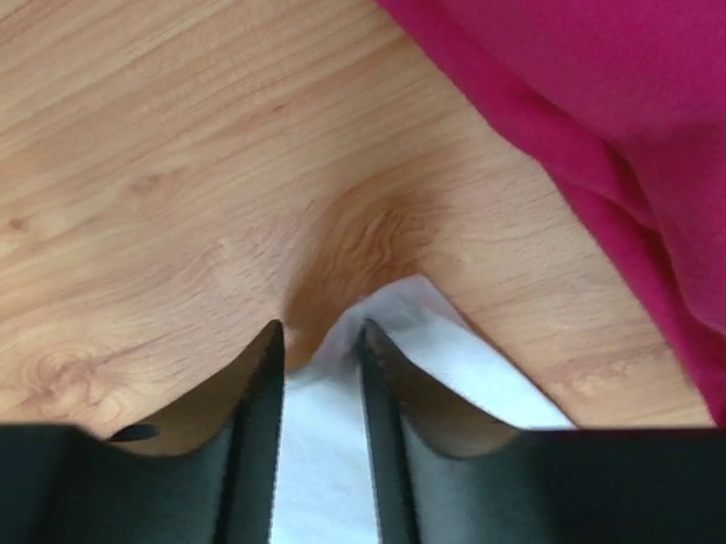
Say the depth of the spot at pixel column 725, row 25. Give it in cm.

Roughly 9.0 centimeters.

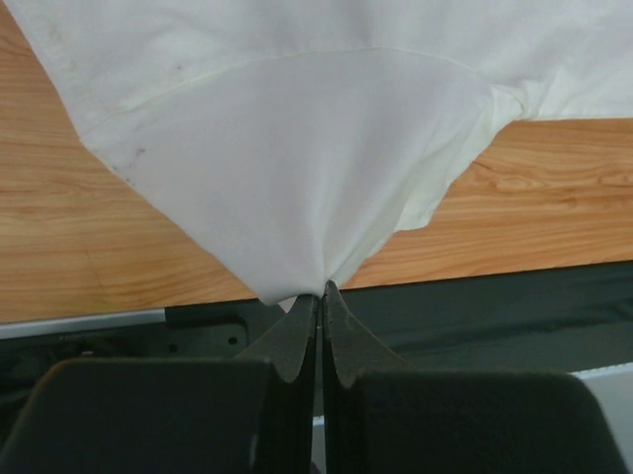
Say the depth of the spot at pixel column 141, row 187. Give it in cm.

Roughly 21.5 centimeters.

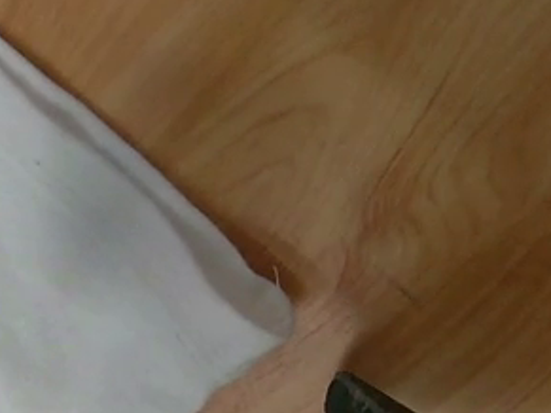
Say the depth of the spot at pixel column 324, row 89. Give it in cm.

Roughly 12.8 centimeters.

